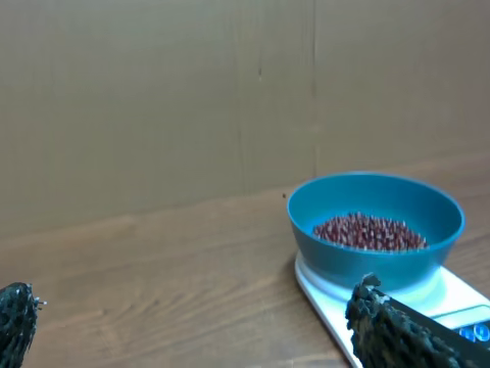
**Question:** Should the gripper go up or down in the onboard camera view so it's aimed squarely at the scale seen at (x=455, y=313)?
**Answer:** Head down to aim at the scale.

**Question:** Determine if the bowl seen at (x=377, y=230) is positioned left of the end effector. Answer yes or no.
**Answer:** No

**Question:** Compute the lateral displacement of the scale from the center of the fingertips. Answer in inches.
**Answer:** Maybe 9.6 inches right.

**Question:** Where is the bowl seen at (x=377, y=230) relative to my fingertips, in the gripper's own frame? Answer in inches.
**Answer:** It's 8.3 inches right, 5.7 inches down and 10.0 inches forward in the gripper's frame.

